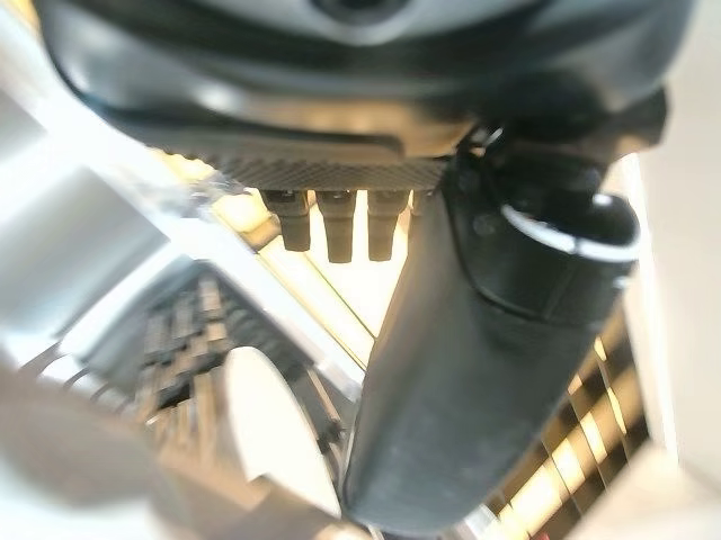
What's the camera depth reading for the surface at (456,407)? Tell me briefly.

Looks like 6.3 cm.

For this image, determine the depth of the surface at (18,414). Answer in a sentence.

Its depth is about 8.2 cm.

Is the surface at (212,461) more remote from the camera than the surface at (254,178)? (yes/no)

yes

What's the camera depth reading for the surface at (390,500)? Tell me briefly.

About 8.6 cm from the camera.

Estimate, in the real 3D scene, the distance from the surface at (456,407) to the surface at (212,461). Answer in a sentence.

That's roughly 13.1 cm.

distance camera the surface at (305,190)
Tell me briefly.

Estimated at 8.7 cm.

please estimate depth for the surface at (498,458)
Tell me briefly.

Estimated at 6.9 cm.

